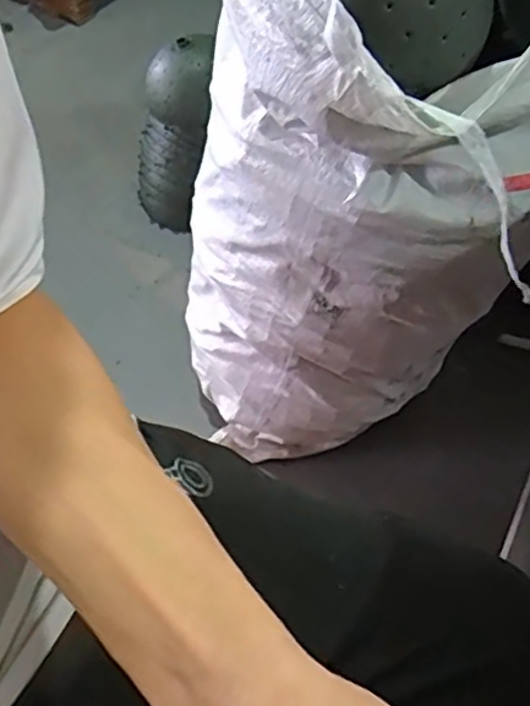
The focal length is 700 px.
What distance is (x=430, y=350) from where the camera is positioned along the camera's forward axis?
0.995 metres

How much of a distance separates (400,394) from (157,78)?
2.530 ft

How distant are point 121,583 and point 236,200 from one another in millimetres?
585

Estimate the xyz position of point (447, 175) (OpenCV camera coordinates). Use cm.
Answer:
(17.8, -17.5, 66.5)

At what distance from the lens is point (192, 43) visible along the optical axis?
1.292 metres

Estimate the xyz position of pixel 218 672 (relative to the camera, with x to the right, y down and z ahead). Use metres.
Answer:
(-0.016, 0.111, 0.269)

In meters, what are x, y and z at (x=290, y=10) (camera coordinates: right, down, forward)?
(0.021, -0.278, 0.539)

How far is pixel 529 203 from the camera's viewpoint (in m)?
0.679

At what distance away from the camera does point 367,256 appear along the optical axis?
0.747 metres

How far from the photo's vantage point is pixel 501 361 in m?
1.286

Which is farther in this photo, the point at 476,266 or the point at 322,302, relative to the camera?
the point at 322,302

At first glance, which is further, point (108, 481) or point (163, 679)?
point (108, 481)

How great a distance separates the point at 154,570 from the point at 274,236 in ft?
1.773

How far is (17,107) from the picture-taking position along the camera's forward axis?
1.089 ft

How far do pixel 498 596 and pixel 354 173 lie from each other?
0.389 m

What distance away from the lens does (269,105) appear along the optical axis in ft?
2.141

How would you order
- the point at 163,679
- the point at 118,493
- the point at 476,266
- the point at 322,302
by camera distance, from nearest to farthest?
the point at 163,679, the point at 118,493, the point at 476,266, the point at 322,302

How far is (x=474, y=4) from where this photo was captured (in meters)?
0.538

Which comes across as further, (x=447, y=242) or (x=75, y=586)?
(x=447, y=242)

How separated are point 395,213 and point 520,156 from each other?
0.460 ft

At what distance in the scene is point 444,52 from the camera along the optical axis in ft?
1.755

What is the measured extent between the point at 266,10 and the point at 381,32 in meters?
0.102

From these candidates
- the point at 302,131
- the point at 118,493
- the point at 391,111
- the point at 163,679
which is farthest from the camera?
the point at 302,131
